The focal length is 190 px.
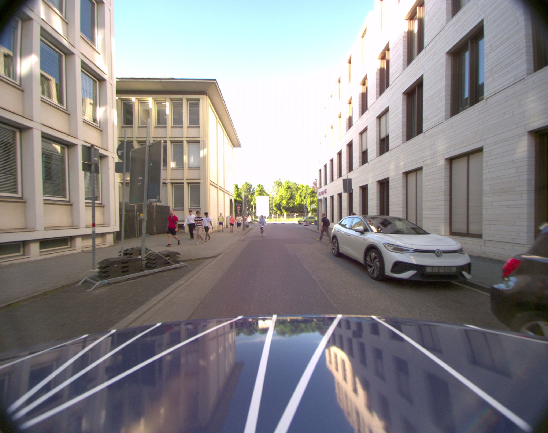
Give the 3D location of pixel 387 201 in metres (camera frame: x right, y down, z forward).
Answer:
(6.77, -1.05, 11.55)

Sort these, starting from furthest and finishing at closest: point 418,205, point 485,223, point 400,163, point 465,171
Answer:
point 400,163
point 418,205
point 465,171
point 485,223

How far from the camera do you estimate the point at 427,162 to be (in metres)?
8.33

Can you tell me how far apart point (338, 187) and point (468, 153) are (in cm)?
1257

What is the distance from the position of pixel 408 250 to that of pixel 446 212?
5225 mm

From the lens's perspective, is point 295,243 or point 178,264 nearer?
point 178,264

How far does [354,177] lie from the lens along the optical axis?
15.5m

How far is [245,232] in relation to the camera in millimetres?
18744

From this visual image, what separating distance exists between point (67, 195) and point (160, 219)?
23.4 ft

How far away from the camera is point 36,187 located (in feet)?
18.7

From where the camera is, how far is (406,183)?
9850 millimetres

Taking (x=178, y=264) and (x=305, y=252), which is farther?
(x=305, y=252)

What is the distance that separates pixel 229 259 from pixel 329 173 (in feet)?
58.2

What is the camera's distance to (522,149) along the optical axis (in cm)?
517

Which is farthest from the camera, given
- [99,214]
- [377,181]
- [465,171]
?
[377,181]

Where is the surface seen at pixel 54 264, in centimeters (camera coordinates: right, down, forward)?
(-684, 142, 597)

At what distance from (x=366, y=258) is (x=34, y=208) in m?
9.51

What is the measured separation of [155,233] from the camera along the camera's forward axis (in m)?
13.2

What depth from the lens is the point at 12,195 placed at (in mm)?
5436

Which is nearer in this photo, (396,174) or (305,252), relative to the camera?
(305,252)

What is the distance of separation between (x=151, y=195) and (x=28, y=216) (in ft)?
13.8

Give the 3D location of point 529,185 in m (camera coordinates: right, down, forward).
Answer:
(6.73, -0.87, 5.08)

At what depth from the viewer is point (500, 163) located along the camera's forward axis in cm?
566
